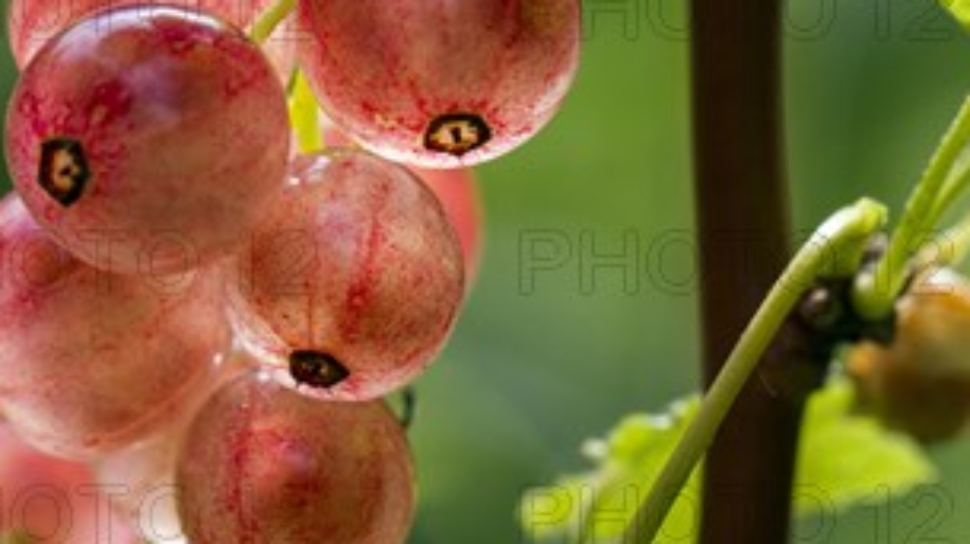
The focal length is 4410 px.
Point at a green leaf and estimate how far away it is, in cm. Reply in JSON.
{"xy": [644, 453], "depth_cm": 18.3}
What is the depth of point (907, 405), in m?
0.192
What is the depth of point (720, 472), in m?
0.168
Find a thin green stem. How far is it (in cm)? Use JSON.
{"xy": [720, 399], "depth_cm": 14.8}
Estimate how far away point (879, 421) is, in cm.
19.3
